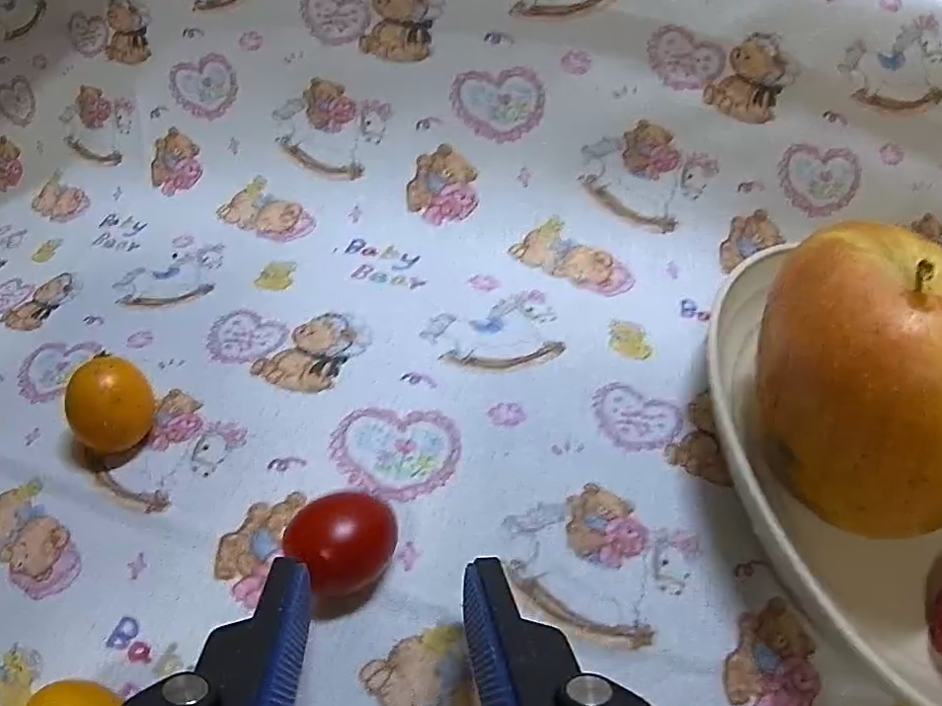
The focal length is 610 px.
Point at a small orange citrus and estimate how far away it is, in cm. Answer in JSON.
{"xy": [108, 405], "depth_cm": 16.0}
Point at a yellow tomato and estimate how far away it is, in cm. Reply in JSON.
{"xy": [73, 703], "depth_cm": 10.3}
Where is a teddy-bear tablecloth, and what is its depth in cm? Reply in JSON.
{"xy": [486, 168], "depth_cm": 22.9}
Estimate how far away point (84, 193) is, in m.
0.282
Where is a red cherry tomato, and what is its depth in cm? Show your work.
Location: (340, 538)
Edge pixels: (319, 497), (371, 592)
Size in the image = √((371 − 319)² + (592 − 497)²) = 108 px
Actual size ≈ 2.5 cm
Distance = focal length × actual size ÷ size in the image = 610 × 2.5 ÷ 108 = 14.1 cm
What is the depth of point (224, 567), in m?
0.149
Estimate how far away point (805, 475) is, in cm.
12.4
